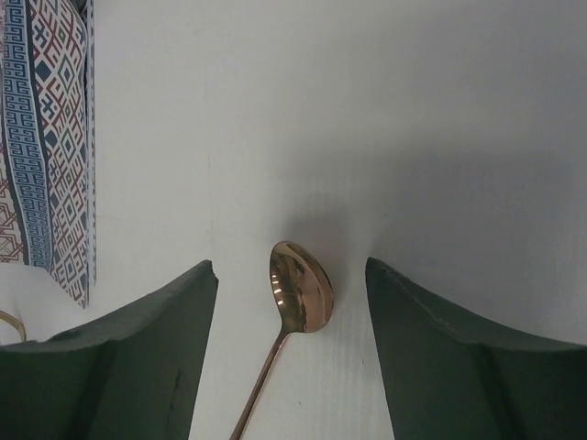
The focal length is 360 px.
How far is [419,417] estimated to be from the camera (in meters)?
0.088

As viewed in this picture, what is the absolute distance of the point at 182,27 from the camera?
0.209 meters

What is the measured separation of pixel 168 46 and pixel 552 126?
0.209m

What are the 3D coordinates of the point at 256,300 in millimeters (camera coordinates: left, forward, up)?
(21, 199, -42)

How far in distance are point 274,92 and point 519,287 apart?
13.2 centimetres

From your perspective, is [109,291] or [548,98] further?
[109,291]

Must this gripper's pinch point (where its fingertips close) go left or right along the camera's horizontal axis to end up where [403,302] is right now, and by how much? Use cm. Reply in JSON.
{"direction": "right", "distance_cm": 3.2}

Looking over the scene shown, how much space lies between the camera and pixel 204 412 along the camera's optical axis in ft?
0.805

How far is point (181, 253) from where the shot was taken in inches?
9.39

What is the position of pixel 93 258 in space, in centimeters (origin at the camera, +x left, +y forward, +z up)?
(18.6, 32.8, -3.0)

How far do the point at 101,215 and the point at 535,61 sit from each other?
31.5 centimetres

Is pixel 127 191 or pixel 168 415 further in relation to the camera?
pixel 127 191

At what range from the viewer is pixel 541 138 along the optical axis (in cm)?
11.0

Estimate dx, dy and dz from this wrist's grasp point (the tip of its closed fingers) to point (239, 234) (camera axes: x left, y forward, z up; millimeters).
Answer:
(29, 51, 12)

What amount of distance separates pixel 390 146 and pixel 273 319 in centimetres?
10.9

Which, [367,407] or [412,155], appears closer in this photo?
[412,155]

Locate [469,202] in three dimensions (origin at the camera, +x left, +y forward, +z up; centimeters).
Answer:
(-6.1, 12.5, 0.8)

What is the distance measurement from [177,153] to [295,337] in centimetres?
13.5

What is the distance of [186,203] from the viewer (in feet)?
0.748

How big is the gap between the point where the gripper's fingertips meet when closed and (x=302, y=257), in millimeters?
6

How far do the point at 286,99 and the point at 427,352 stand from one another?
0.129 m

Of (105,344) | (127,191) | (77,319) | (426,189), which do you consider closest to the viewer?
(105,344)

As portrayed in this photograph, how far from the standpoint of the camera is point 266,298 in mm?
194

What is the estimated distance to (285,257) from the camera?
153 millimetres

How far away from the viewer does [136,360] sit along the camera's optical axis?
0.073 m

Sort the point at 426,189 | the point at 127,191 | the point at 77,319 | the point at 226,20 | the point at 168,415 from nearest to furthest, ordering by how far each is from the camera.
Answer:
1. the point at 168,415
2. the point at 426,189
3. the point at 226,20
4. the point at 127,191
5. the point at 77,319

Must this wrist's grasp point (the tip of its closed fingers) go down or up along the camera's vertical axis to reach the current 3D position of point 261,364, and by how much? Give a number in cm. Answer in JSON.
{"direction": "down", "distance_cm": 6.1}
